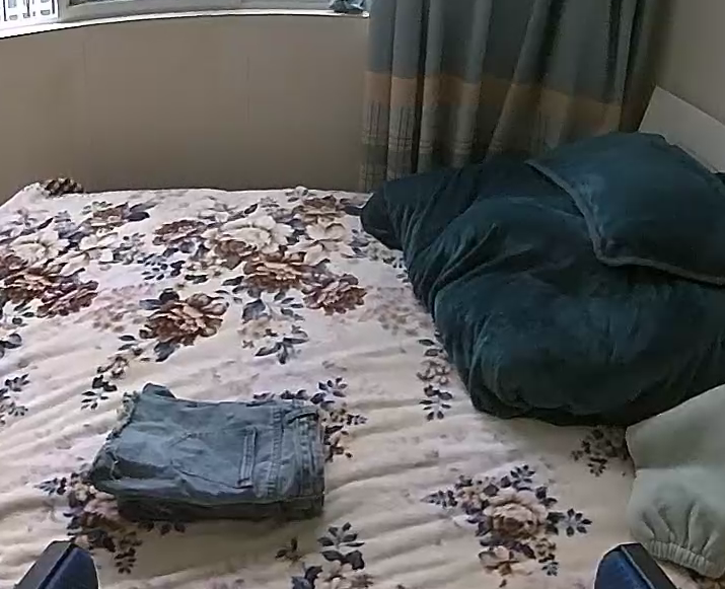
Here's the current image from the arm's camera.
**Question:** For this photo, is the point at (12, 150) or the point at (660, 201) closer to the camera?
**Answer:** The point at (660, 201)

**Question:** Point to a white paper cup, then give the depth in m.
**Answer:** Not in the image

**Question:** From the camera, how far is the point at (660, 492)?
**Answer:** 0.91 meters

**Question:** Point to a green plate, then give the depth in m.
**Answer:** No green plate in this image

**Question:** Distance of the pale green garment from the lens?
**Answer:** 0.88 meters

